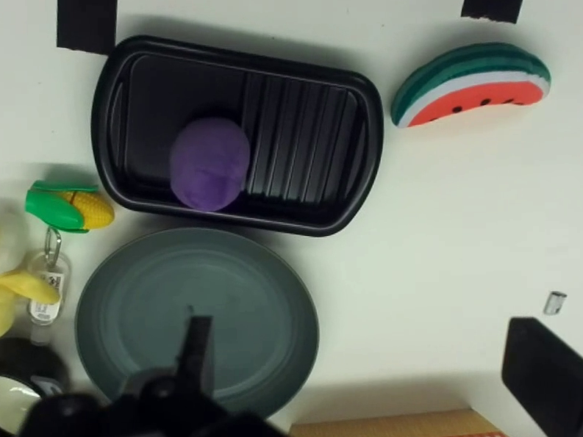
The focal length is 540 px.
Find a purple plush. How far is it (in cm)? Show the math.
Location: (210, 165)
Edges: (209, 117), (209, 211)
Size in pixels = 211 - 117 = 94 px
Actual size ~ 8.1 cm
Distance from the camera = focal length * actual size / size in pixels = 540 * 8.1 / 94 = 46.5 cm
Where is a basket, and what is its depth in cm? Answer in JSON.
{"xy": [397, 432], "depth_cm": 60.4}
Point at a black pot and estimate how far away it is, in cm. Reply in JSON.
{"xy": [18, 359], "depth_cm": 55.1}
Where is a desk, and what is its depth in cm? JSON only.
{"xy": [428, 250], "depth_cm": 55.4}
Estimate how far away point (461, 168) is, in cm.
51.7
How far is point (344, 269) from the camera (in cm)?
56.2
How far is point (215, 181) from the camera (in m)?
0.456
